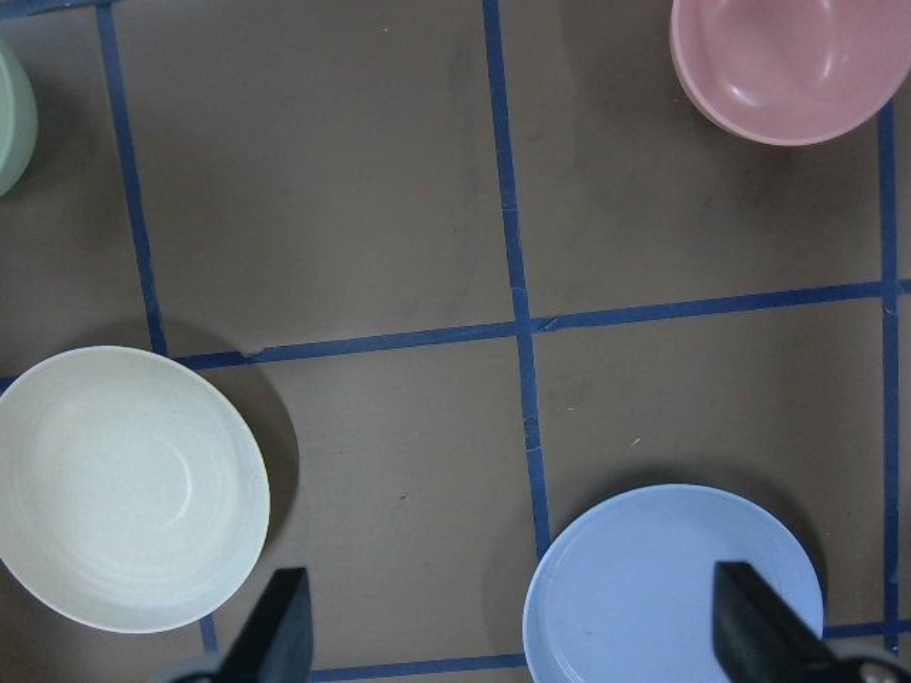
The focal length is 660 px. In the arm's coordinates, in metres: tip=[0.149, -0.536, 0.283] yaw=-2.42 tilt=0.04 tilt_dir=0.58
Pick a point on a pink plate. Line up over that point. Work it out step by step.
Pink plate: at (783, 71)
Where the gripper would land: (495, 390)
Offset right in the picture ~ 0.179 m
Offset up in the picture ~ 0.198 m
Picture right, in the arm's axes = (cos(yaw), sin(yaw)) = (cos(-2.42), sin(-2.42)) = (-0.751, -0.661)
Picture up, in the arm's axes = (-sin(yaw), cos(yaw)) = (0.661, -0.751)
Move = offset right * picture right + offset up * picture up = 0.179 * (-0.751, -0.661) + 0.198 * (0.661, -0.751) = (-0.004, -0.267) m
New position = tip + move = (0.149, -0.536) + (-0.004, -0.267) = (0.145, -0.803) m
Distance to move = sqrt((-0.004)**2 + (-0.267)**2) = 0.267 m
Lined up already (within 0.02 m)? 0.267 >= 0.02, so no
